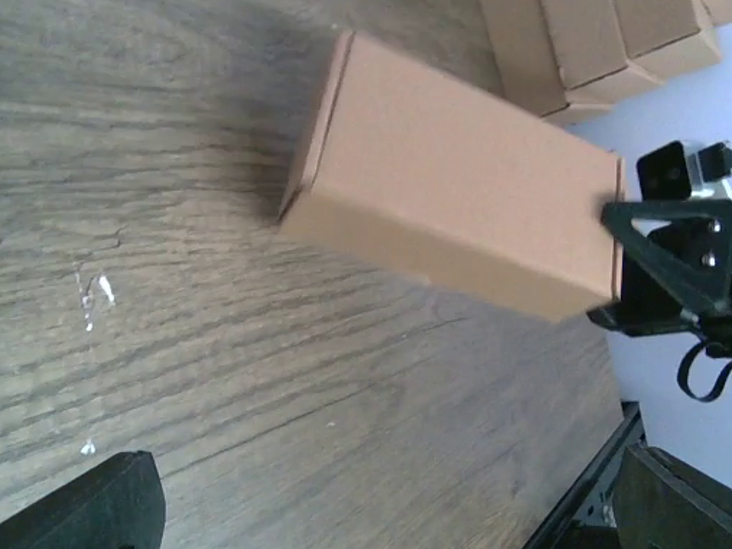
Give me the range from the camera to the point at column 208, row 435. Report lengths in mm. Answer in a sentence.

I'd estimate 260 millimeters.

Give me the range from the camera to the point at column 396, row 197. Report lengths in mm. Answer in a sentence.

I'd estimate 263 millimeters.

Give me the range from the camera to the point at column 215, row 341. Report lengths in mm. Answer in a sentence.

I'd estimate 273 millimeters.

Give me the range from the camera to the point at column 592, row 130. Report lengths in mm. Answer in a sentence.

I'd estimate 736 millimeters.

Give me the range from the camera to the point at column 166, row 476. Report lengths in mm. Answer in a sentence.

I'd estimate 242 millimeters.

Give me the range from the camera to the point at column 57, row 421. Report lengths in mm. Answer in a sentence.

I'd estimate 214 millimeters.

